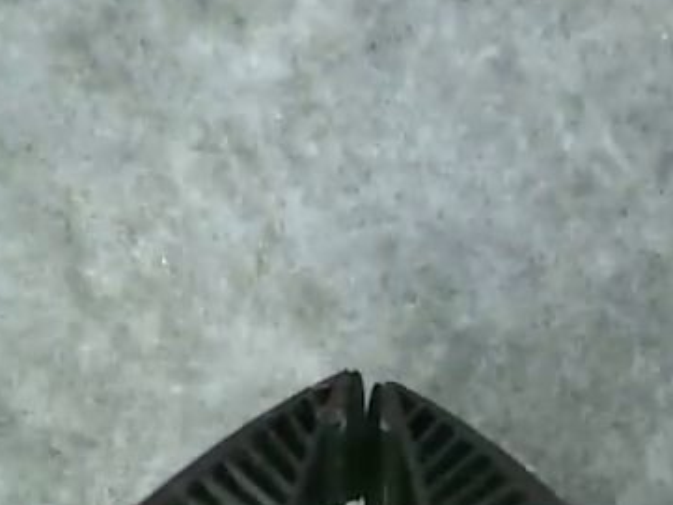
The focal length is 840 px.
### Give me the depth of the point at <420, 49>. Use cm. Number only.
16.1

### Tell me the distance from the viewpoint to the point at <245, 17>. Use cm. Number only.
16.9

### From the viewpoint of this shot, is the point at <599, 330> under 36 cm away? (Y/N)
Y

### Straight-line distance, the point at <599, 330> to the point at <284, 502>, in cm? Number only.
7.2

